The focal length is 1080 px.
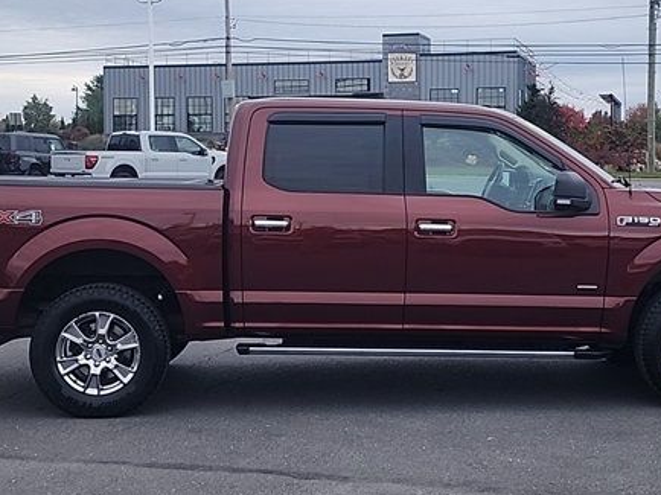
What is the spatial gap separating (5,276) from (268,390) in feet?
6.50

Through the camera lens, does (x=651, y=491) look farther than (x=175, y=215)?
No

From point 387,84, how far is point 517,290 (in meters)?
42.2

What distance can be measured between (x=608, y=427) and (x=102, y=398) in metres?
3.12

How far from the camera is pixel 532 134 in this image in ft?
22.9

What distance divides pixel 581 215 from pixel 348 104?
1.68m

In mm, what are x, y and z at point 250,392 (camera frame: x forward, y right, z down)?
(7623, -558, 1011)

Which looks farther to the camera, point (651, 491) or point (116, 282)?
point (116, 282)

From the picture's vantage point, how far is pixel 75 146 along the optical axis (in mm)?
49851

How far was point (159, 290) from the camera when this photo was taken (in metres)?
7.19

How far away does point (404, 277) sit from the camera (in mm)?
6773

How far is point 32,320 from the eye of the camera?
7.11 m

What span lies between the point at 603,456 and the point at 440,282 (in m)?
1.48

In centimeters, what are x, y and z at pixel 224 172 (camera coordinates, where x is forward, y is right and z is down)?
(709, -69, -49)

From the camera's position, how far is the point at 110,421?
22.3 ft

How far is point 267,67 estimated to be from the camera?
64316 millimetres

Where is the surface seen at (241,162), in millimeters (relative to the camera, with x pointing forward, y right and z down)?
(6963, -573, -549)

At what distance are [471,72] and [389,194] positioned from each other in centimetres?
5339

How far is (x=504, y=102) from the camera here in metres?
58.1

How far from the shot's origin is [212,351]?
913cm
